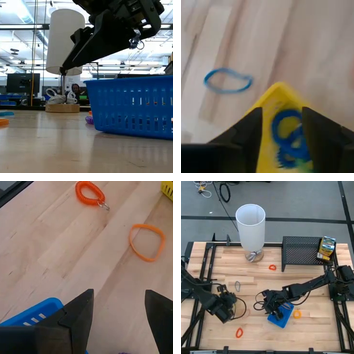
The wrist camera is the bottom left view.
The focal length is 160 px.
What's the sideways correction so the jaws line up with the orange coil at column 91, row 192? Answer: left: 4.0 centimeters
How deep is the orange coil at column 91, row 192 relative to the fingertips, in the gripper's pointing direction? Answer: 19.6 centimeters
